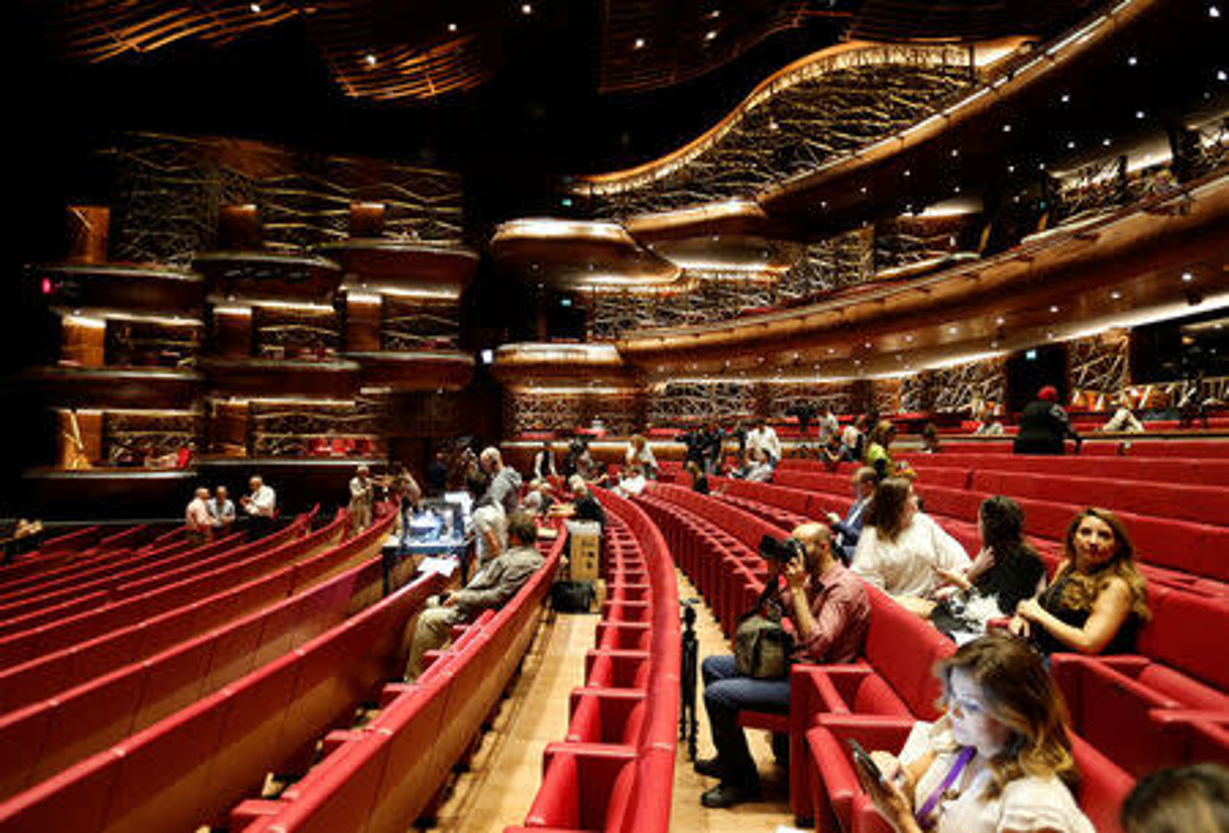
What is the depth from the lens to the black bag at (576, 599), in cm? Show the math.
Opposite edges: (550, 597), (597, 597)
Actual size parallel to the image plane ≈ 33.1 cm
Apparent size = 597 - 550 = 47 px
Focal length ≈ 630 px
Depth = focal length × actual size / apparent size = 630 × 33.1 / 47 = 443.7 cm
